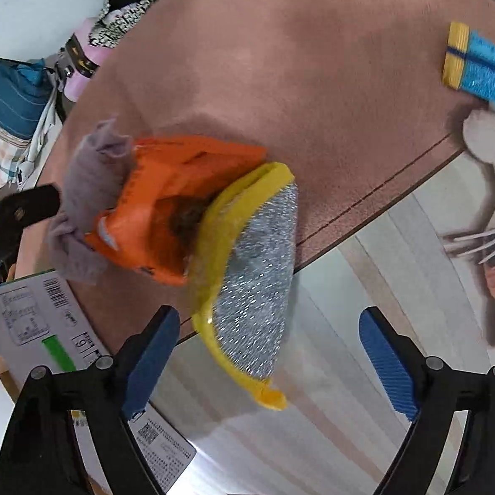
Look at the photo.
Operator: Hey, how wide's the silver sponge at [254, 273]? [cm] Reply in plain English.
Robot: The physical width of the silver sponge at [254, 273] comes out to 5.3 centimeters.
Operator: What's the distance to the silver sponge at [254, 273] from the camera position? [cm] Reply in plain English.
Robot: In this image, the depth of the silver sponge at [254, 273] is roughly 12.1 centimeters.
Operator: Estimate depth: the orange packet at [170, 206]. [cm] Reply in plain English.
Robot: The estimated depth of the orange packet at [170, 206] from the camera is 11.8 centimeters.
